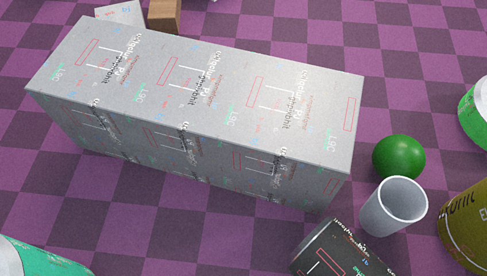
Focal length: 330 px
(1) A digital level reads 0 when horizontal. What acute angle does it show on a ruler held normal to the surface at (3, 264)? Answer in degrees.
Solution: Approximately 90 degrees
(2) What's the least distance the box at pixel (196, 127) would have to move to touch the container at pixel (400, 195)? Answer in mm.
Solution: Approximately 29 millimeters
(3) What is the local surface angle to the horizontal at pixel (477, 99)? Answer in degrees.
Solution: Approximately 46 degrees
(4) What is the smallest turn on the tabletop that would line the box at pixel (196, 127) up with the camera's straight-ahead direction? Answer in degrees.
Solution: Approximately 73 degrees
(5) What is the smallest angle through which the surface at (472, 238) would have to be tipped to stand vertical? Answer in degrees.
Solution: Approximately 0 degrees
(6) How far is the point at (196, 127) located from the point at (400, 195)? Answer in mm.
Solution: Approximately 170 millimeters
